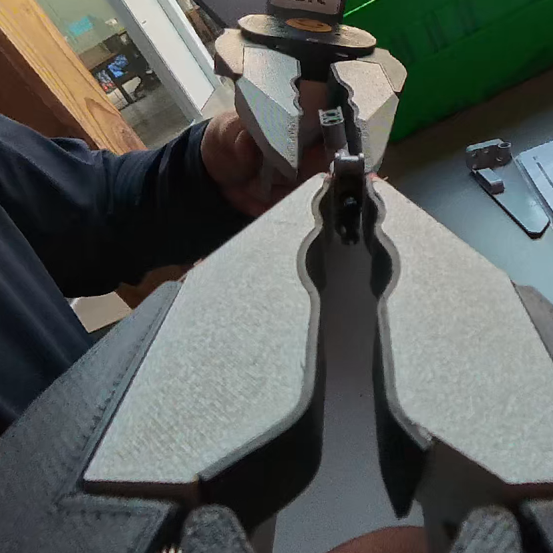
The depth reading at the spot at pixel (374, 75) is 242 millimeters.
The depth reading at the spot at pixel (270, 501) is 75 millimeters.
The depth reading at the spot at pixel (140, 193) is 423 millimeters.
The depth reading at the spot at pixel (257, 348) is 85 millimeters.
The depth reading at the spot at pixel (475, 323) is 84 millimeters.
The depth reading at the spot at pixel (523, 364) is 77 millimeters.
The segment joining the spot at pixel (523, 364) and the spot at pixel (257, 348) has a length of 40 millimeters.
